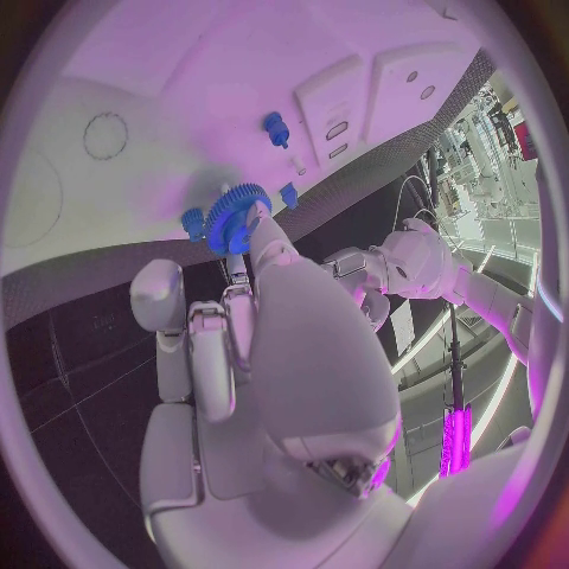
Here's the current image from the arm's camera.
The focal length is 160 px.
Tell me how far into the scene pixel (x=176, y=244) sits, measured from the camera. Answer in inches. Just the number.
6.9
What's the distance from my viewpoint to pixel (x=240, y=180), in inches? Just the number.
5.6
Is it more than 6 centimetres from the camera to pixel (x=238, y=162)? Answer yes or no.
yes
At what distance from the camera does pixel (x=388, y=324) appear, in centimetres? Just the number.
97.0
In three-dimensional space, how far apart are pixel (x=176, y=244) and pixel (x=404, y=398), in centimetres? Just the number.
384.3
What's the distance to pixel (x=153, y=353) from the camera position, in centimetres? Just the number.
45.7
